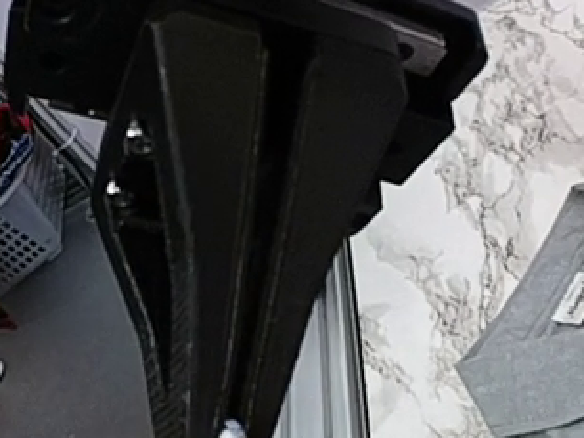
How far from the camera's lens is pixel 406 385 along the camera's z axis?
366mm

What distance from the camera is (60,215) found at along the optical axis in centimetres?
75.0

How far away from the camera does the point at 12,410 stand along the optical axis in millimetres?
560

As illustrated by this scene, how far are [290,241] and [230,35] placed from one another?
0.036 m

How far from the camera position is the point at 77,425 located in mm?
497

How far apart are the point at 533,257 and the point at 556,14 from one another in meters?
0.247

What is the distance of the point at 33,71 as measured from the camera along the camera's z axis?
0.439ft

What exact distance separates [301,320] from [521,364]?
0.764 ft

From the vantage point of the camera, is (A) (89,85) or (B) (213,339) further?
(A) (89,85)

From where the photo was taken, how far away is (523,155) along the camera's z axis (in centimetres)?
43.2

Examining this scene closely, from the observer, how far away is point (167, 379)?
0.371ft

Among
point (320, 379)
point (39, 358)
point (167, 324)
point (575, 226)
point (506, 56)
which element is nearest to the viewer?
point (167, 324)

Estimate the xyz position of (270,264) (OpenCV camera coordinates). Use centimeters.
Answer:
(-0.3, 0.7, 10.6)

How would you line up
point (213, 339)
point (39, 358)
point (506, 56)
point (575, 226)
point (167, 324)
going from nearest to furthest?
point (213, 339), point (167, 324), point (575, 226), point (506, 56), point (39, 358)

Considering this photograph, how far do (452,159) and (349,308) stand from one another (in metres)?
0.134

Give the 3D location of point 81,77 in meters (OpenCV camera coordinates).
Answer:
(-0.045, -0.030, 0.135)

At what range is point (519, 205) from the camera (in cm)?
40.7

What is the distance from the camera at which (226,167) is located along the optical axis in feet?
0.344

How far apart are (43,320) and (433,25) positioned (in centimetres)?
59.5

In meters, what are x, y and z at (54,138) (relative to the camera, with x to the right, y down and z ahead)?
(-0.272, -0.091, 0.721)

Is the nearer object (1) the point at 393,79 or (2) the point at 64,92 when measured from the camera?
(1) the point at 393,79

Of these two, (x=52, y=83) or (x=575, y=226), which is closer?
(x=52, y=83)

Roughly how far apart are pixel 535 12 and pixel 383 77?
48.0cm
